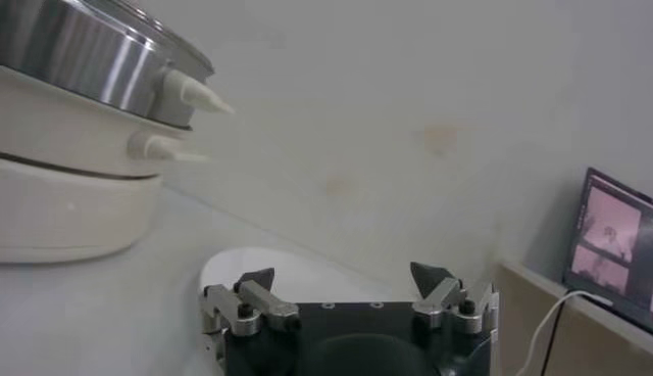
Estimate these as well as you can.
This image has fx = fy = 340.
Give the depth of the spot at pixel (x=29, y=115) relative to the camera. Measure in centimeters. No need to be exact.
The depth is 23 cm.

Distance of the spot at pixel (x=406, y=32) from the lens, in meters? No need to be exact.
I'd say 0.65 m.

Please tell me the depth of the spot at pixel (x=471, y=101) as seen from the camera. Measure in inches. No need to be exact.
The camera is 27 in from the spot at pixel (x=471, y=101).

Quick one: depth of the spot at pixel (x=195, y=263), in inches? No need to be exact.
The depth is 16 in.

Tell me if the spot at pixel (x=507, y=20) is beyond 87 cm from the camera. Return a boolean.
false

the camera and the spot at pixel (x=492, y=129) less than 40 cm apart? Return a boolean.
false

